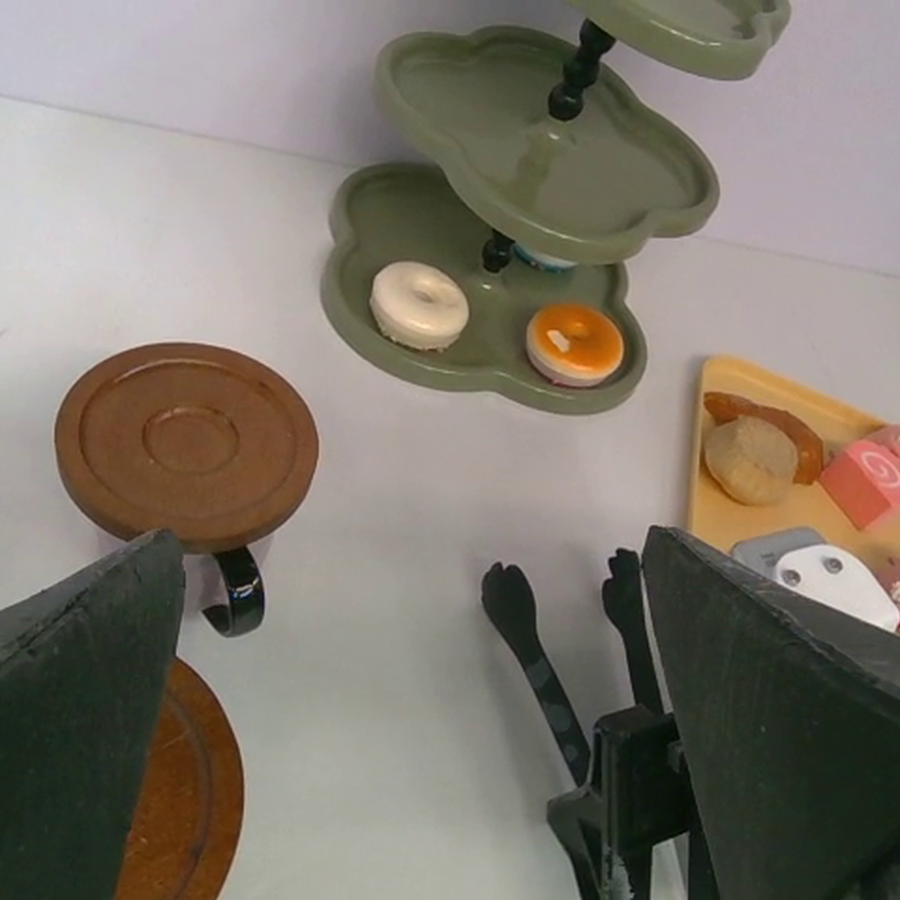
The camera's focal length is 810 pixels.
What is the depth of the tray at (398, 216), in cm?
61.1
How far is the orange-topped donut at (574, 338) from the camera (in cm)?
60.8
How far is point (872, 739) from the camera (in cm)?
7.6
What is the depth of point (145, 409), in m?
0.350
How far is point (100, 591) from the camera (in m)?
0.111
